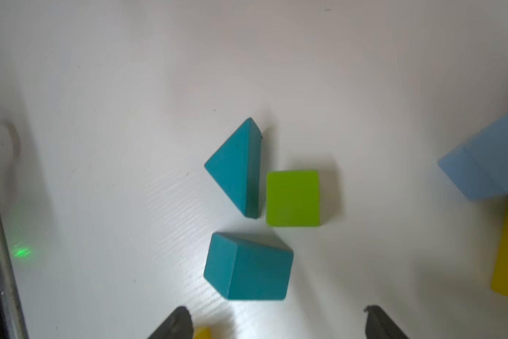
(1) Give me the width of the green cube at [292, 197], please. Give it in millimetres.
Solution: 29 mm
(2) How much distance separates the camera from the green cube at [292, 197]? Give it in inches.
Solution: 5.4 in
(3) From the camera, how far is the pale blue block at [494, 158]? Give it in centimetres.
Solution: 12.7 cm
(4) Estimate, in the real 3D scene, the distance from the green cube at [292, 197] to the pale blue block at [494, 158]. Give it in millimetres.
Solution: 106 mm
